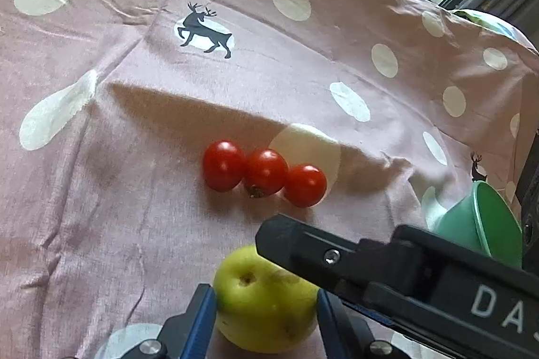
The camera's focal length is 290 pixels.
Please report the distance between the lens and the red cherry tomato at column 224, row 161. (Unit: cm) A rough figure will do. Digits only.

17

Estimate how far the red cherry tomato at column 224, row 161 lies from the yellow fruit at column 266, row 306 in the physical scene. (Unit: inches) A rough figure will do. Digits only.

4

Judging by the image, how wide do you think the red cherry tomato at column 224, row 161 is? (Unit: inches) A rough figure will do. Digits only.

1

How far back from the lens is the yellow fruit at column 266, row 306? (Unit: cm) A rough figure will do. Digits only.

10

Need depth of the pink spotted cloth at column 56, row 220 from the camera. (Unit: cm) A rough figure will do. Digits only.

10

